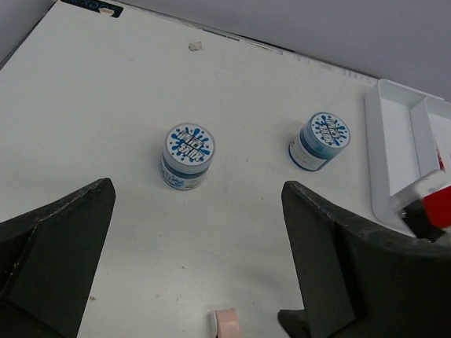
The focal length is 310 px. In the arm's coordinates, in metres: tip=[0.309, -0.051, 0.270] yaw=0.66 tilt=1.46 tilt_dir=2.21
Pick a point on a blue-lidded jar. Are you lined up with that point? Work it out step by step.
Blue-lidded jar: pixel (322, 137)
Spot straight below the gripper: (153, 282)
Offset right in the image ≈ 0.206 m
Offset up in the image ≈ 0.183 m
Image right, in the arm's axes = (cos(yaw), sin(yaw)) = (cos(0.66), sin(0.66)) = (0.790, 0.613)
Image up, in the arm's axes = (-sin(yaw), cos(yaw)) = (-0.613, 0.790)
Move = offset right * image right + offset up * image up = 0.206 * (0.790, 0.613) + 0.183 * (-0.613, 0.790) = (0.051, 0.271) m
Target = tip + move = (0.309, -0.051) + (0.051, 0.271) = (0.360, 0.220) m
Distance to move = sqrt(0.051^2 + 0.271^2) = 0.276 m
Lined up (within 0.02 m)? 0.276 >= 0.02, so no
